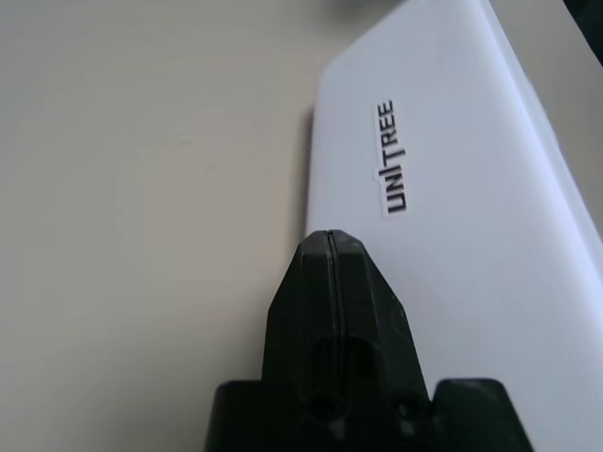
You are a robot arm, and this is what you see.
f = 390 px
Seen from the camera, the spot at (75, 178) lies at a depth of 185 mm.
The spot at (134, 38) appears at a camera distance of 262 mm.
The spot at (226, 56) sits 255 mm from the camera.
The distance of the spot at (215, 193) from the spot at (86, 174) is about 63 mm.
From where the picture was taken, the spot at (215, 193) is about 186 mm away.
